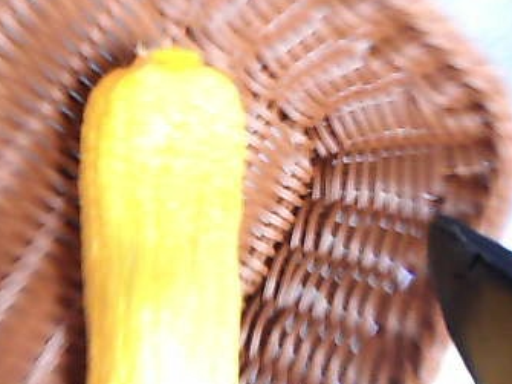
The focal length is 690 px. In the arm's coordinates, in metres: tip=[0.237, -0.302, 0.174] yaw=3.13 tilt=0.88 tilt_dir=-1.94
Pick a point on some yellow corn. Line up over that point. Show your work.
Yellow corn: pixel (162, 254)
Where the gripper would land: (94, 305)
Offset right in the picture ≈ 0.015 m
Offset up in the picture ≈ 0.013 m
Picture right, in the arm's axes = (cos(yaw), sin(yaw)) = (cos(3.13), sin(3.13)) = (-1.000, 0.012)
Picture up, in the arm's axes = (-sin(yaw), cos(yaw)) = (-0.012, -1.000)
Move = offset right · picture right + offset up · picture up = 0.015 · (-1.000, 0.012) + 0.013 · (-0.012, -1.000) = (-0.015, -0.013) m
Target = tip + move = (0.237, -0.302) + (-0.015, -0.013) = (0.222, -0.315) m
Length of the move = √((-0.015)² + (-0.013)²) = 0.01985 m
Lined up before the move (within 0.02 m)? 0.01985 < 0.02, so yes
